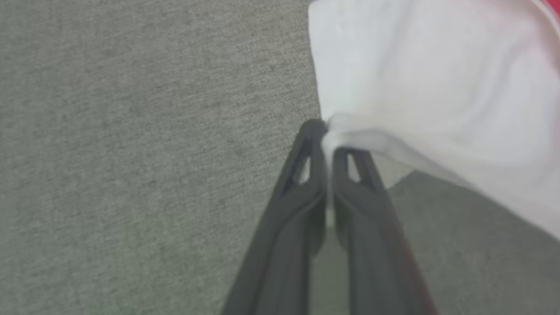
How far does the point at [374, 24] lie from the point of view of this shot? Reply in plain English.
=> Somewhere near 5.9 inches.
Is the point at [340, 3] further away from the camera than the point at [558, 102]? True or false?
=> true
Say the depth of the point at [512, 280]. Reply in plain English.
=> It's 4.9 inches away.
If you measured straight from the point at [374, 24] to the point at [512, 280] with a ruler, what would you get? Reply in plain English.
=> They're about 4.0 inches apart.
